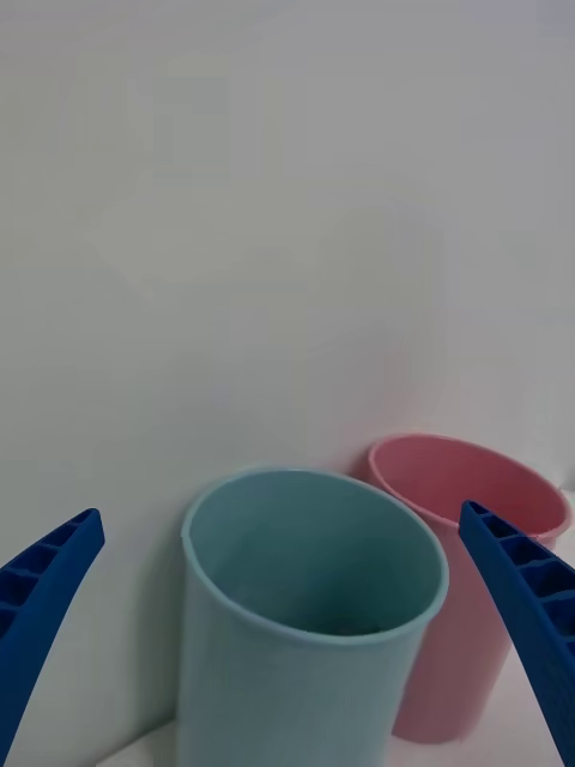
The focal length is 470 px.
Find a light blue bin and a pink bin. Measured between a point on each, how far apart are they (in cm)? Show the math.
Light blue bin: at (298, 695), depth ≈ 24.0 cm
Pink bin: at (455, 472), depth ≈ 47.5 cm
Difference in the image plane ≈ 18.0 cm
Depth difference = 47.5 − 24.0 = 23.5 cm
Straight-line distance = √(difference in the image plane² + depth difference²) = √(18.0² + 23.5²) = 29.6 cm
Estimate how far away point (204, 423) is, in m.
0.318
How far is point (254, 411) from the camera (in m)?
0.341
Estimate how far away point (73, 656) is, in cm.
31.5
